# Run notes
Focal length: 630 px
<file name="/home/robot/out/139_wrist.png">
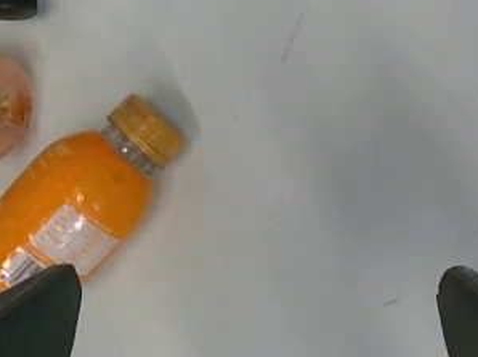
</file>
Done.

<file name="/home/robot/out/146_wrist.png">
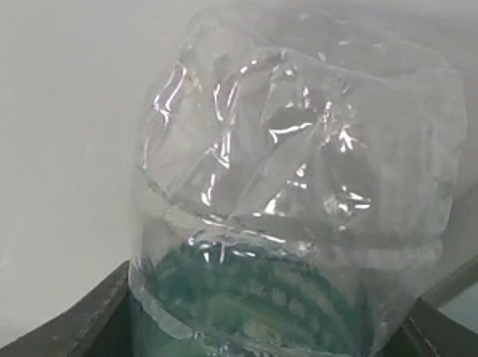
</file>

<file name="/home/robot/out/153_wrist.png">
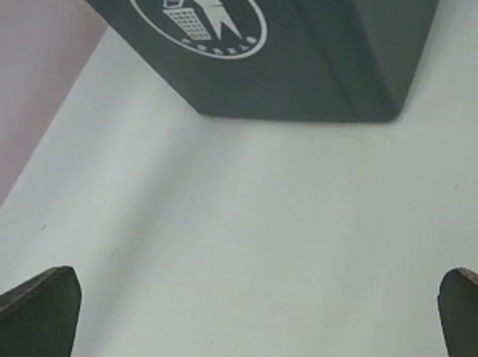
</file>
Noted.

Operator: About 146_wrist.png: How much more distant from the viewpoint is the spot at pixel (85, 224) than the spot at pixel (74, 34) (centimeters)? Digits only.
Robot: 4.6
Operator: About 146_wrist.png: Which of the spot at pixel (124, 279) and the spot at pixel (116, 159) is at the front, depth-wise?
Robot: spot at pixel (124, 279)
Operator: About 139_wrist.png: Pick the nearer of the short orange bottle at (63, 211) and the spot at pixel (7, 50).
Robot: short orange bottle at (63, 211)
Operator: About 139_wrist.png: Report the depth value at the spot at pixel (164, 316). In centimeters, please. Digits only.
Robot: 35.0
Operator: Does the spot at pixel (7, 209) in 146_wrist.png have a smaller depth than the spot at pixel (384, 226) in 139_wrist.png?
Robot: yes
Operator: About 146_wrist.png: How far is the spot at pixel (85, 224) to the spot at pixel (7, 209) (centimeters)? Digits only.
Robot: 2.1
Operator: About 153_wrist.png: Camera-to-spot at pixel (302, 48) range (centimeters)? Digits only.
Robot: 55.5
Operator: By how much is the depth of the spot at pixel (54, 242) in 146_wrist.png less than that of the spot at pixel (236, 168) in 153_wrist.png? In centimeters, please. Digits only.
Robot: 51.8
